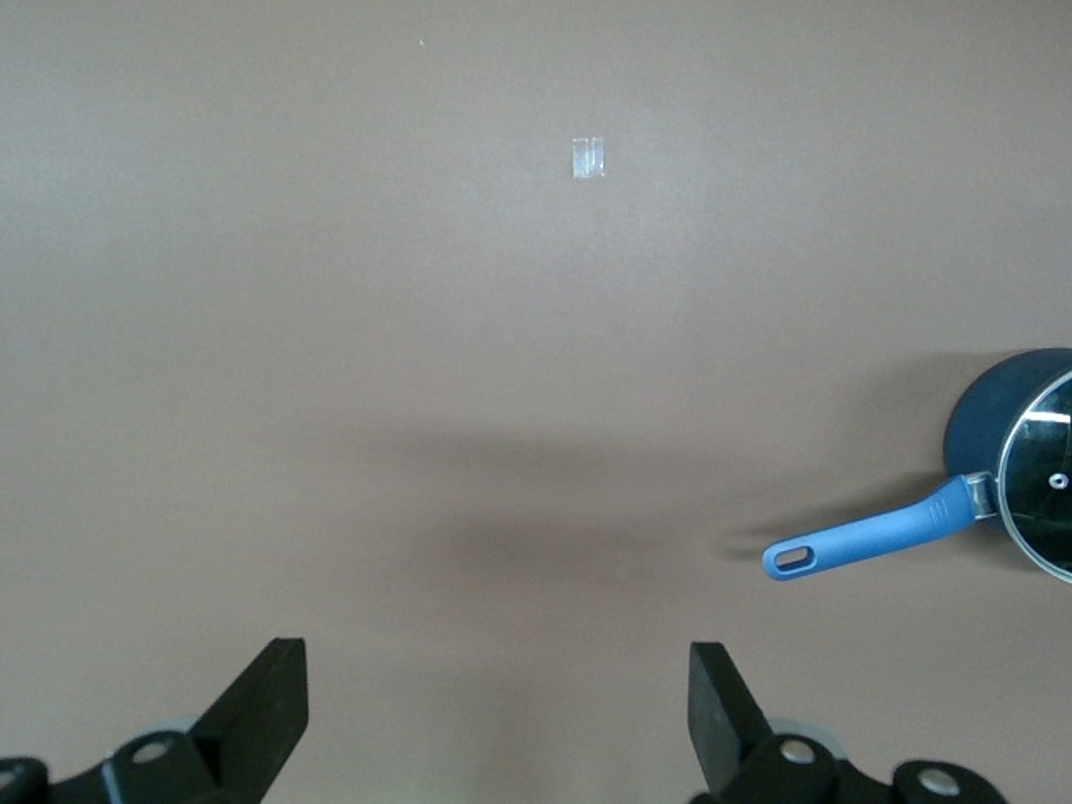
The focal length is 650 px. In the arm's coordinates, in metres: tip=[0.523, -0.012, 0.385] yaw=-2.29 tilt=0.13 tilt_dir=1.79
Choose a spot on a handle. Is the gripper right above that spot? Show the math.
Handle: pixel (947, 511)
Spot straight below the gripper: (565, 392)
Gap right in the picture ≈ 0.273 m
Gap up in the picture ≈ -0.072 m
Picture right, in the arm's axes = (cos(yaw), sin(yaw)) = (cos(-2.29), sin(-2.29)) = (-0.659, -0.752)
Picture up, in the arm's axes = (-sin(yaw), cos(yaw)) = (0.752, -0.659)
Move = gap right * picture right + gap up * picture up = 0.273 * (-0.659, -0.752) + (-0.072) * (0.752, -0.659) = (-0.234, -0.158) m
New position = tip + move = (0.523, -0.012) + (-0.234, -0.158) = (0.289, -0.170) m
Distance to move = sqrt((-0.234)^2 + (-0.158)^2) = 0.282 m
Lined up (within 0.02 m)? 0.282 >= 0.02, so no
